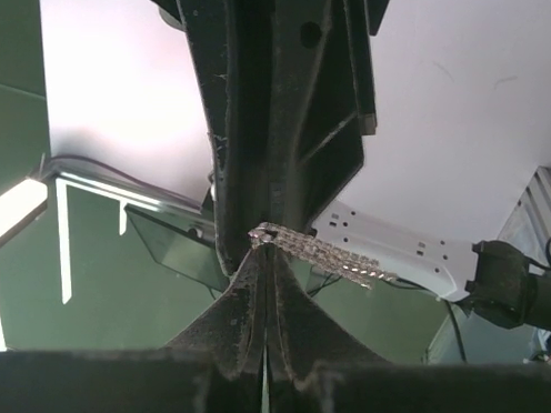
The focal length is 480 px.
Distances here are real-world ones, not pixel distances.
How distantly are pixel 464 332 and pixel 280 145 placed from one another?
0.873 meters

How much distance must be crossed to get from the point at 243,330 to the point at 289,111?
91 mm

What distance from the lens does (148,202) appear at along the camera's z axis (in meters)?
0.989

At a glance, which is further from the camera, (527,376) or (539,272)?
(539,272)

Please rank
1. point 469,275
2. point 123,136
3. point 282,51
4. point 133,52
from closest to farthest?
point 282,51 < point 469,275 < point 133,52 < point 123,136

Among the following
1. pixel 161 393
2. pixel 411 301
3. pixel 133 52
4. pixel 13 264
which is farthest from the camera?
pixel 13 264

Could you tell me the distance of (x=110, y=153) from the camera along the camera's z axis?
3.239ft

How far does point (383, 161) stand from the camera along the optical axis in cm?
86.3

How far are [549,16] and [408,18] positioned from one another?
0.196 meters

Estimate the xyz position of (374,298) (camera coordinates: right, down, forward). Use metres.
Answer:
(0.225, 0.207, 1.092)

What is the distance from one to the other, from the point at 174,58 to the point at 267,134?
2.399ft

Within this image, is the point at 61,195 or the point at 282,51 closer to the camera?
the point at 282,51

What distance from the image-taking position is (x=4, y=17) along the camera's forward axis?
104.9 cm

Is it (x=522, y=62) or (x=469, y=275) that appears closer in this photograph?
(x=469, y=275)

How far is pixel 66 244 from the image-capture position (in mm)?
1381

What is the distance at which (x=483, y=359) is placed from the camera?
2.607 feet

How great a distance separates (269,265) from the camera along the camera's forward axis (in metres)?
0.125

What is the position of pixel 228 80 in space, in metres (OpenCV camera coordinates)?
(-0.016, -0.044, 0.165)

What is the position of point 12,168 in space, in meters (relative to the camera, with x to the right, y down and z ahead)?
(-0.720, -0.105, 1.297)

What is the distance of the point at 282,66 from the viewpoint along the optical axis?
0.523ft

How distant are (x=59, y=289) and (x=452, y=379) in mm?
1660

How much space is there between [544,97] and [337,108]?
69.1 centimetres

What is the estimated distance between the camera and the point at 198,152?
928 mm
